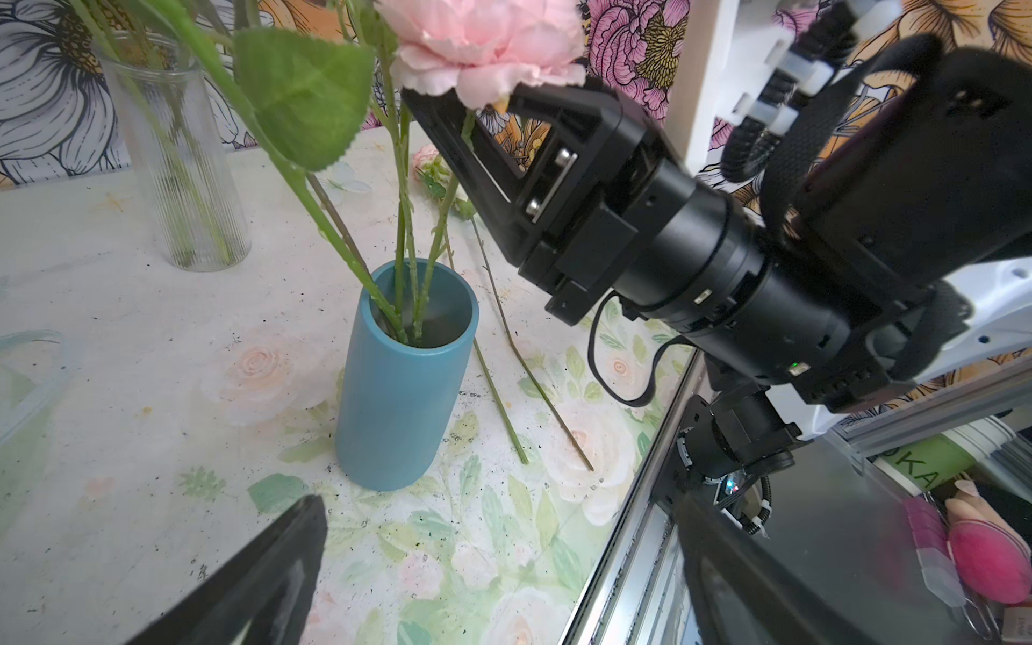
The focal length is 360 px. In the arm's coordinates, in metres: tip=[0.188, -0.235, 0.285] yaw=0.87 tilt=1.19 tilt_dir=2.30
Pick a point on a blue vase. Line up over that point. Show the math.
Blue vase: at (399, 393)
Spot straight below the gripper: (387, 596)
Gap right in the image: about -0.029 m (measured in the arm's xy plane; from this camera angle, the point appears right of the landing spot)
Gap up in the image: about 0.084 m
Image right, in the arm's axes = (cos(yaw), sin(yaw)) = (cos(0.87), sin(0.87)) = (0.645, 0.764)
Image up, in the arm's axes = (-sin(yaw), cos(yaw)) = (-0.764, 0.645)
Move = gap right * image right + gap up * image up = -0.029 * (0.645, 0.764) + 0.084 * (-0.764, 0.645) = (-0.083, 0.032) m
Goal = tip + move = (0.188, -0.235) + (-0.083, 0.032) = (0.105, -0.203) m
Distance to move = sqrt((-0.083)^2 + 0.032^2) = 0.089 m
Already lined up (within 0.02 m)? 0.089 >= 0.02, so no
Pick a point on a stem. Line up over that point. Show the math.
Stem: at (586, 460)
Spot straight below the gripper: (387, 596)
Gap right in the image: about 0.208 m
Gap up in the image: about 0.129 m
Image right, in the arm's axes = (cos(yaw), sin(yaw)) = (cos(0.87), sin(0.87)) = (0.645, 0.764)
Image up, in the arm's axes = (-sin(yaw), cos(yaw)) = (-0.764, 0.645)
Move = gap right * image right + gap up * image up = 0.208 * (0.645, 0.764) + 0.129 * (-0.764, 0.645) = (0.036, 0.242) m
Goal = tip + move = (0.188, -0.235) + (0.036, 0.242) = (0.224, 0.007) m
Distance to move = sqrt(0.036^2 + 0.242^2) = 0.245 m
Already lined up (within 0.02 m)? 0.245 >= 0.02, so no
